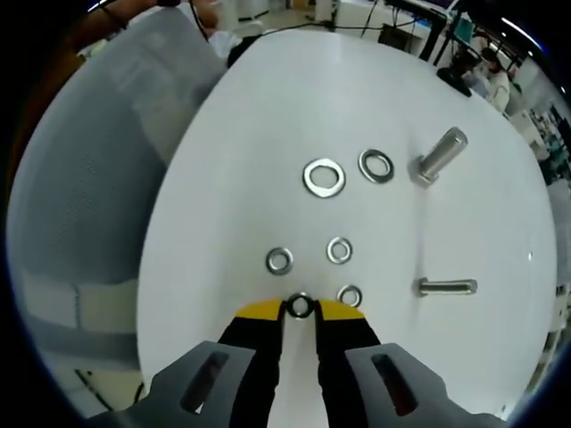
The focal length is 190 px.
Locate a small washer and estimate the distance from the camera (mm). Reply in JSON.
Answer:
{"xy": [301, 306], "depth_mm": 120}

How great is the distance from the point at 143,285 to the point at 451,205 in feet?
0.995

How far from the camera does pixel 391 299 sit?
4.68 inches

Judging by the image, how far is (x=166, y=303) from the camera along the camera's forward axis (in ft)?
0.390

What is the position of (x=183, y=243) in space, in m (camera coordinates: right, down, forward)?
(-0.086, 0.020, 0.133)

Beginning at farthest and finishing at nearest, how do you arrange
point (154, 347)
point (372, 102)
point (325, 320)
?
point (372, 102), point (154, 347), point (325, 320)

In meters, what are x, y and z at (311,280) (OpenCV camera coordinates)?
(0.014, 0.043, 0.125)

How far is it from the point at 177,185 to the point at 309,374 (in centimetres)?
19.1

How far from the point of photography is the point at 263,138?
0.527 feet

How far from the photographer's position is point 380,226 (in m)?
0.135

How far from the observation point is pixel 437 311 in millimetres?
112

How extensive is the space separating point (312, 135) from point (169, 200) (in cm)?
14.3

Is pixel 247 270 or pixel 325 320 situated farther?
pixel 247 270

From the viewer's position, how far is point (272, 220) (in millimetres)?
138

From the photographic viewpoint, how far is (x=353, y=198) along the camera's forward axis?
0.466 ft

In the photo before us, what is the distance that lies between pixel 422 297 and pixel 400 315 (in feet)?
0.082

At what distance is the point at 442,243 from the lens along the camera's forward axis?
0.129m

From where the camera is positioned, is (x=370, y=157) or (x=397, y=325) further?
(x=370, y=157)
